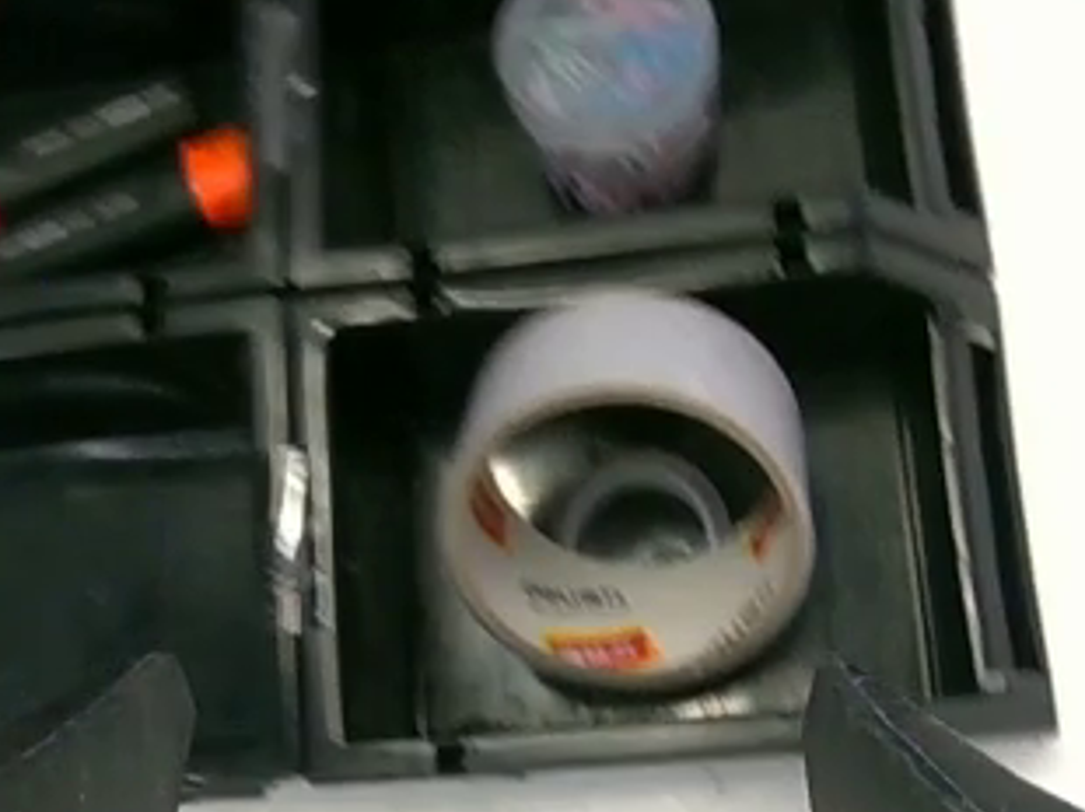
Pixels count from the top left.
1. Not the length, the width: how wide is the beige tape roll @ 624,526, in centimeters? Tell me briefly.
To fit around the beige tape roll @ 624,526, the fingers should spread 8.1 cm.
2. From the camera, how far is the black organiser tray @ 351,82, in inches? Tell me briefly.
Looking through the camera, the black organiser tray @ 351,82 is about 15.3 in away.
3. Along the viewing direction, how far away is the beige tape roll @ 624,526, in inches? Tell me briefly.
The beige tape roll @ 624,526 sits 15.5 in from the camera.
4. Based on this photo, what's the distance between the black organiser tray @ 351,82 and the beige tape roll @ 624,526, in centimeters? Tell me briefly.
Between the black organiser tray @ 351,82 and the beige tape roll @ 624,526, the distance is 14.8 cm.
